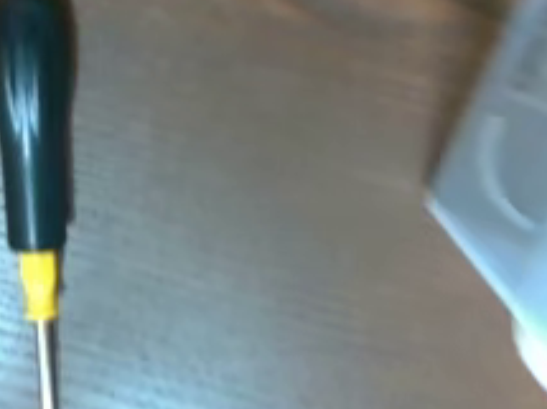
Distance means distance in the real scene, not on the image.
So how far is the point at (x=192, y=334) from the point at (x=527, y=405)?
The 3D distance between the point at (x=192, y=334) and the point at (x=527, y=405) comes to 0.116 m.
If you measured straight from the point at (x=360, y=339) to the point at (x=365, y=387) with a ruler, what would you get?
Between the point at (x=360, y=339) and the point at (x=365, y=387), the distance is 0.018 m.
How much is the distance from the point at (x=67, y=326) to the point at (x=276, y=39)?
A string stretched from the point at (x=67, y=326) to the point at (x=276, y=39) would measure 0.113 m.
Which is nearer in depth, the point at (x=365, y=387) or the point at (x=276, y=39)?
In the depth comparison of the point at (x=365, y=387) and the point at (x=276, y=39), the closer one is the point at (x=276, y=39).
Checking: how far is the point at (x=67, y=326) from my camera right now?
From the lens, the point at (x=67, y=326) is about 0.264 m away.
